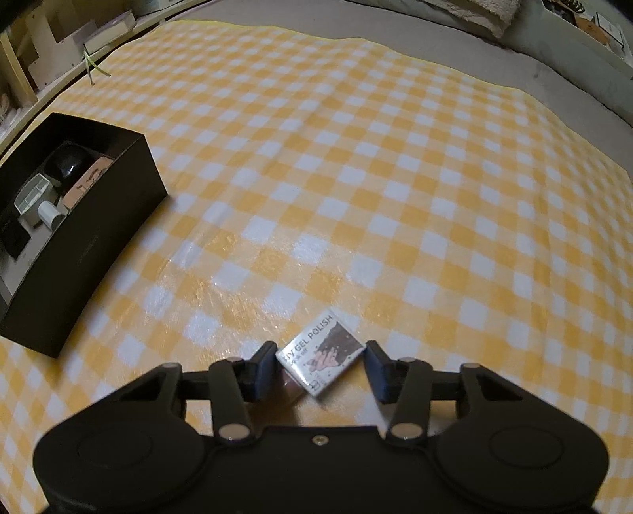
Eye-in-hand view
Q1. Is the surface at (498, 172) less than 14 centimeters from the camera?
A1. nope

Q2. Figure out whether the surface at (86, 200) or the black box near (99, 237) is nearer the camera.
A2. the surface at (86, 200)

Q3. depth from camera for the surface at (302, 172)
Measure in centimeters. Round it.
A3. about 23 centimeters

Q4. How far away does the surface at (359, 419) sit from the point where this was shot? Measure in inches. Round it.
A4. about 6 inches

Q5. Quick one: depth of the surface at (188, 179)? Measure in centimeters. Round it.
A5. about 23 centimeters

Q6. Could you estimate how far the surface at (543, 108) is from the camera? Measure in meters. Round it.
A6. about 0.29 meters

